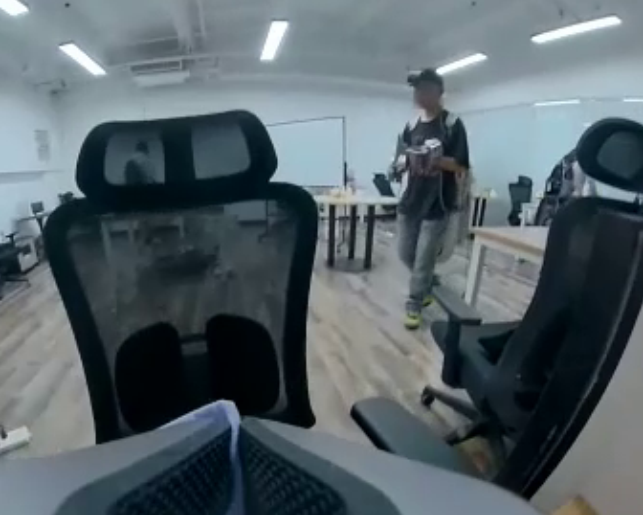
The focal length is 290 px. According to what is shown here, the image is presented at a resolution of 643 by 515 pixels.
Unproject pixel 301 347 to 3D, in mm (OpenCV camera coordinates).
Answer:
(-36, 179, 564)

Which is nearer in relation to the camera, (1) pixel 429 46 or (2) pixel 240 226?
(2) pixel 240 226

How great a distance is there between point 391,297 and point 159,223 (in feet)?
7.438

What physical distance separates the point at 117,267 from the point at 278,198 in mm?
325

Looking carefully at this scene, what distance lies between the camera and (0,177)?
2458mm

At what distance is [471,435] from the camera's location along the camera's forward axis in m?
0.996

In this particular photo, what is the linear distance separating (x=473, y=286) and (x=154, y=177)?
5.349 feet

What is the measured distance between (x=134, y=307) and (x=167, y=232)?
15.1cm

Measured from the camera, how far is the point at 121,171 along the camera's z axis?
1.364 feet

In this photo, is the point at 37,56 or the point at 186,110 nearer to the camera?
the point at 37,56

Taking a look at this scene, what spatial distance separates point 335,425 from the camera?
116.0 centimetres

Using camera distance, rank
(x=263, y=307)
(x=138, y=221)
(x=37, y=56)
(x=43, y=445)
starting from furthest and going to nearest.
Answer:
(x=37, y=56) → (x=43, y=445) → (x=263, y=307) → (x=138, y=221)

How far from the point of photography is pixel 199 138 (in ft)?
1.596

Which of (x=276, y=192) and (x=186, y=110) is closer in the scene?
(x=276, y=192)

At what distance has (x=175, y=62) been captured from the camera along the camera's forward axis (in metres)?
3.969

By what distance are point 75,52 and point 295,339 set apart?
174.73 inches

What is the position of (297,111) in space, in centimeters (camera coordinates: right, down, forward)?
(-34.0, -264.1, 504.8)

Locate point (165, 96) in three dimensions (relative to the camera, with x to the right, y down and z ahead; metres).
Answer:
(-2.592, -2.950, 4.310)

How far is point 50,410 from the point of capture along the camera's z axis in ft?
2.959

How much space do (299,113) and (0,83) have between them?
4969 millimetres

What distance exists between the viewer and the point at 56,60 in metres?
2.764

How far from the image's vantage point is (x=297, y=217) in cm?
56.0

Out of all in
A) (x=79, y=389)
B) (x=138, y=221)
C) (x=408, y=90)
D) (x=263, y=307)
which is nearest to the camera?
(x=138, y=221)
